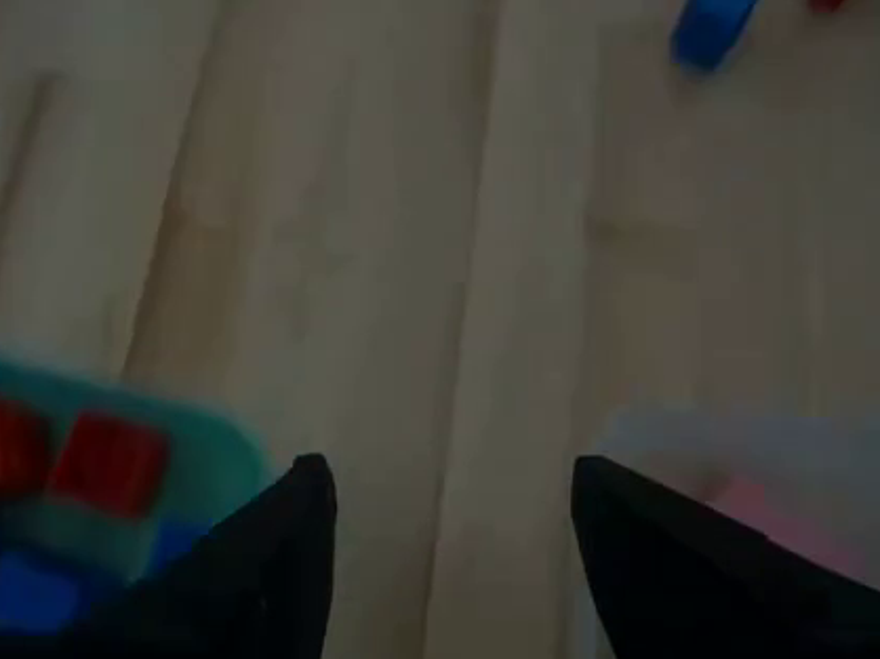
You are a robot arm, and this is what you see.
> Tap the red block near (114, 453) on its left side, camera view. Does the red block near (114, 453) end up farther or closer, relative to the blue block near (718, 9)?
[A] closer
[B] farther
[A]
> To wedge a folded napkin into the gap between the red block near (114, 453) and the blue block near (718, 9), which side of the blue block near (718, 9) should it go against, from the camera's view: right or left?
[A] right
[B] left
[B]
